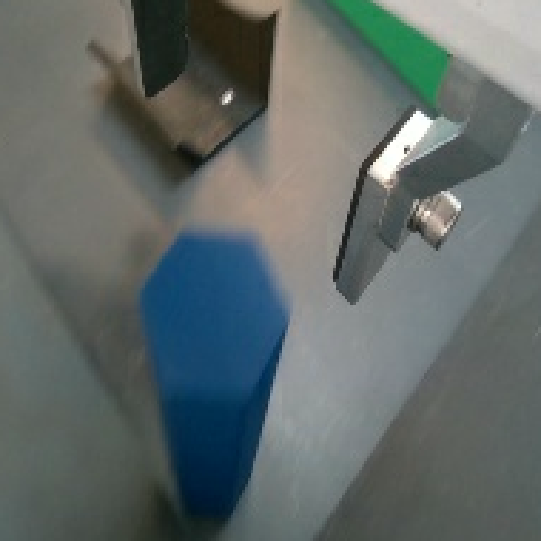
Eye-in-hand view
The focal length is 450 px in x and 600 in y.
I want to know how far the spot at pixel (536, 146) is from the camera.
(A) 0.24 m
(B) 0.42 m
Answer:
B
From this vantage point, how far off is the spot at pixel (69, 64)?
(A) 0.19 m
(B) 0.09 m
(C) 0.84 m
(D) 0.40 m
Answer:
D
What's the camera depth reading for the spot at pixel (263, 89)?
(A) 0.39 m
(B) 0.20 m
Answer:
A
